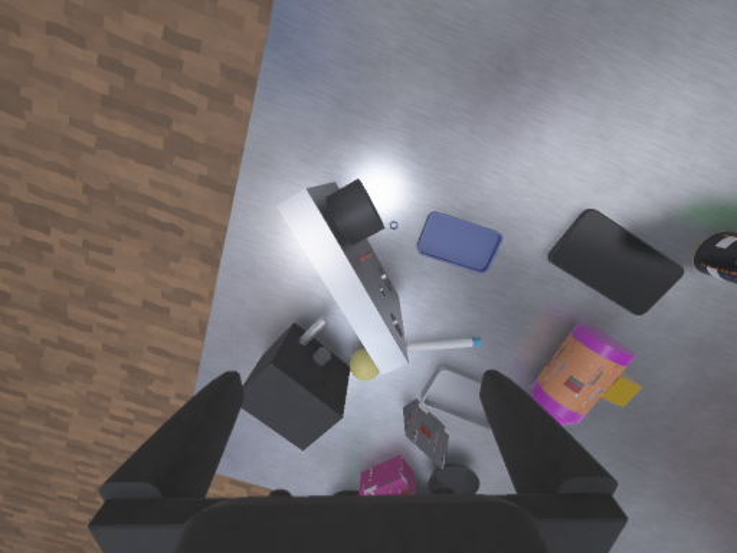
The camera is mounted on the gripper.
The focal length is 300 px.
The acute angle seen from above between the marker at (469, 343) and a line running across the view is 6 degrees.
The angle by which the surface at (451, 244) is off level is 0 degrees.
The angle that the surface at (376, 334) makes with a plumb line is 90 degrees.
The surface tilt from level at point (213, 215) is 0 degrees.
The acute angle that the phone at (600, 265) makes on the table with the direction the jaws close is 29 degrees.
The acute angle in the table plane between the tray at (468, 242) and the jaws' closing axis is 17 degrees.
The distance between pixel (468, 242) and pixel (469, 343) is 5.4 inches.
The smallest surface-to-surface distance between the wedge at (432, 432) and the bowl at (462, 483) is 1.4 inches.
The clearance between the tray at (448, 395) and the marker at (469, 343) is 1.2 inches.
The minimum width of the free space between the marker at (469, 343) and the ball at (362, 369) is 0.9 inches.
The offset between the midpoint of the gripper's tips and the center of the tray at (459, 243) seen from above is 4.0 inches.
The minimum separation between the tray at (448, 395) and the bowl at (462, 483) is 3.0 inches.
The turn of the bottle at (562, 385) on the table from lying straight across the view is 68 degrees.
